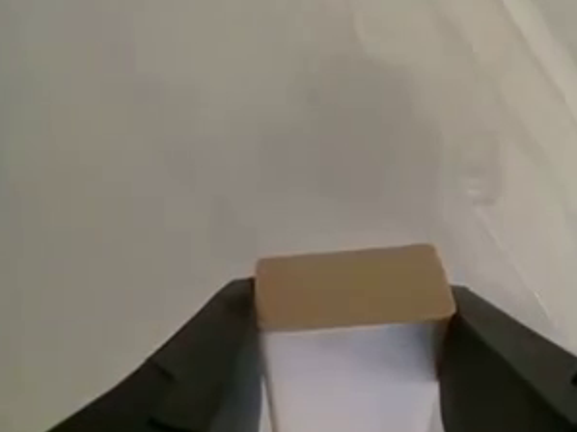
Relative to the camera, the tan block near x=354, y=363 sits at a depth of 9.4 centimeters.
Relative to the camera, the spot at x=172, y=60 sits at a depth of 25.1 centimeters.
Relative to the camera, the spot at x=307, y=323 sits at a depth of 8.9 centimeters.
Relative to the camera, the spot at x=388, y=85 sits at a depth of 24.3 centimeters.
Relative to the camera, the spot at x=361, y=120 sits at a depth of 24.7 centimeters.
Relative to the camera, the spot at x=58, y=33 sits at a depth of 25.5 centimeters.
